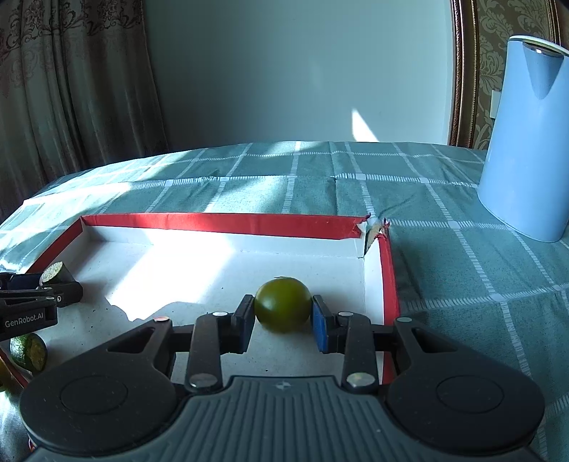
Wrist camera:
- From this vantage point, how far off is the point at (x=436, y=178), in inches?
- 13.0 in from the camera.
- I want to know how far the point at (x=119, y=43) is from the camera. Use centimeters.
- The depth is 77.5 cm.
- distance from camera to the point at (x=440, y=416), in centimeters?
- 3.9 cm from the camera.
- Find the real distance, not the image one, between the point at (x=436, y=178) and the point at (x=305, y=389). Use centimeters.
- About 36.3 cm apart.
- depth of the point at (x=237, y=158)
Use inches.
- The camera is 16.9 in from the point at (x=237, y=158).
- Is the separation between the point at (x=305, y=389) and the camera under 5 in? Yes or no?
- Yes
